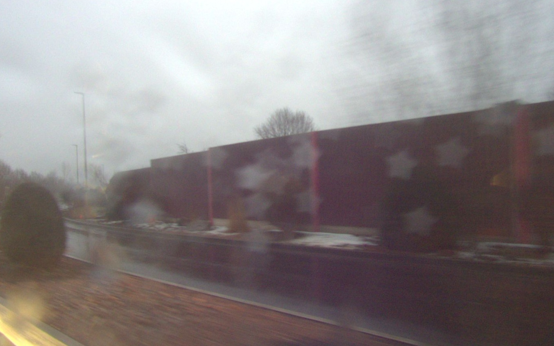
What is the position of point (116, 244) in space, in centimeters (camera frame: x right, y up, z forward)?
(-878, -383, 2211)

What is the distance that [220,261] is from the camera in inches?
661

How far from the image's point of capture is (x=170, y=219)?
20.6m

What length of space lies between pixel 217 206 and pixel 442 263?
1081 cm

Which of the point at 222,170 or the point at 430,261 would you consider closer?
the point at 430,261

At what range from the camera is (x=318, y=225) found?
13203 millimetres

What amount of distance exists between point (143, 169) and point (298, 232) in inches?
487

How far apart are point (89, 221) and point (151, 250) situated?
7312 mm

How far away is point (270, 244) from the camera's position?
1124 cm

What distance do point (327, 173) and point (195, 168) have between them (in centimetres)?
773

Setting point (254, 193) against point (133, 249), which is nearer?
point (254, 193)

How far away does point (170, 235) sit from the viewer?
14.9 m

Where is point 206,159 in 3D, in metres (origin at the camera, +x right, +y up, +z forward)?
(-3.07, 0.55, 17.73)

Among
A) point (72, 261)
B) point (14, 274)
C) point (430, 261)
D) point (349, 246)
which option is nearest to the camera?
point (14, 274)

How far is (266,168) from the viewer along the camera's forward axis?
14.9 m

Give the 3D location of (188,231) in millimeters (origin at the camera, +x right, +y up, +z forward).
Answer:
(-3335, -2141, 15193)

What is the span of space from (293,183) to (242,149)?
4.28 m

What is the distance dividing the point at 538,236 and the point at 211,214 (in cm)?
1601

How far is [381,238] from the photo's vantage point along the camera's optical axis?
10.7 meters

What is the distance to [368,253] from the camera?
358 inches

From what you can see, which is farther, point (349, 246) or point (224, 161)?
point (224, 161)

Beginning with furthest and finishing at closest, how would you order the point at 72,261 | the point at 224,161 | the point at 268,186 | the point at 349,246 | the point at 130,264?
the point at 130,264 > the point at 224,161 > the point at 268,186 > the point at 349,246 > the point at 72,261

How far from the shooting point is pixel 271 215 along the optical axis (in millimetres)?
12518
